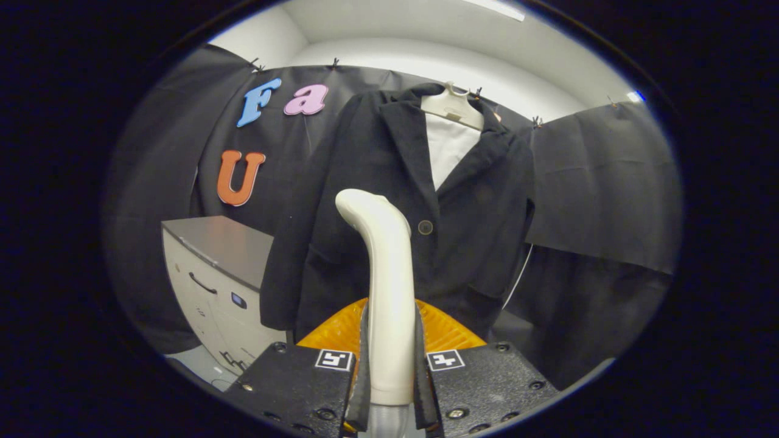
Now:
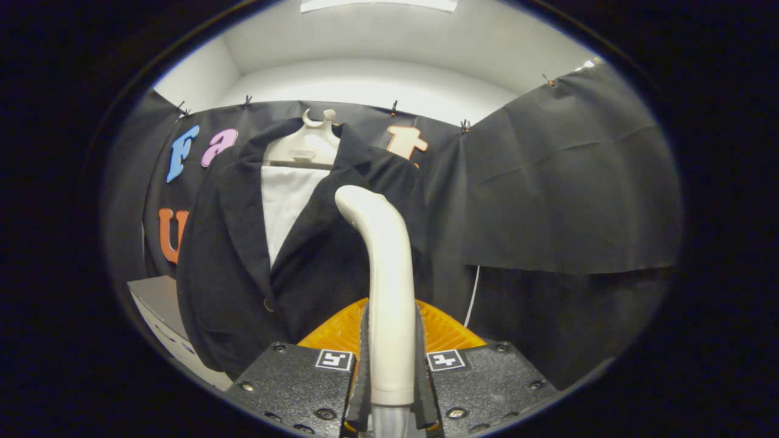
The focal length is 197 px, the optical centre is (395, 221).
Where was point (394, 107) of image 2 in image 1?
[478, 93]
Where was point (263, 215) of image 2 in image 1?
[428, 149]
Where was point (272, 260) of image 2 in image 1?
[437, 186]
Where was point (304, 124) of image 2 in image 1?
[447, 90]
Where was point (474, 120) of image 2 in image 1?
[546, 118]
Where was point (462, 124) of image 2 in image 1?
[534, 119]
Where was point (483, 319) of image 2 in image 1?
[523, 296]
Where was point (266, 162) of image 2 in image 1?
[424, 111]
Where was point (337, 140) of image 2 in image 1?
[475, 110]
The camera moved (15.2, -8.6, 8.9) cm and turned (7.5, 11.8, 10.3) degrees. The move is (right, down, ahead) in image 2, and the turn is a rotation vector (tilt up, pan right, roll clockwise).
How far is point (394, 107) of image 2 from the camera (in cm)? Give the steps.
Match in image 1: (478, 93)
Lens distortion: too large to triangulate
Depth: about 84.7 cm
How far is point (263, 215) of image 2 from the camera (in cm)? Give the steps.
Match in image 1: (428, 149)
Lens distortion: too large to triangulate
Depth: about 22.4 cm
